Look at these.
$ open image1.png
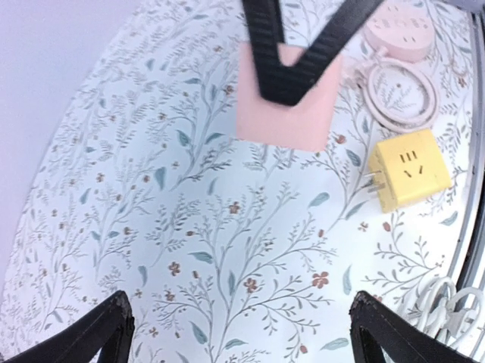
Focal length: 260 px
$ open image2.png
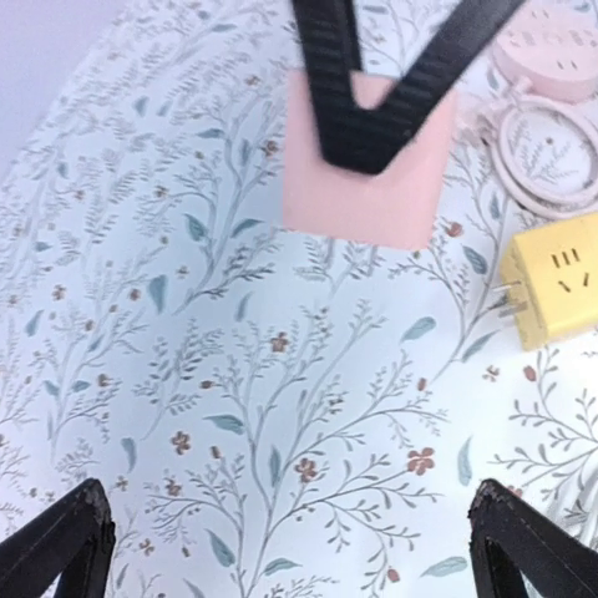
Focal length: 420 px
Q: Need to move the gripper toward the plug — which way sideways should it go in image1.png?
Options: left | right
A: right
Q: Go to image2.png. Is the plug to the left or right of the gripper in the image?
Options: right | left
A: right
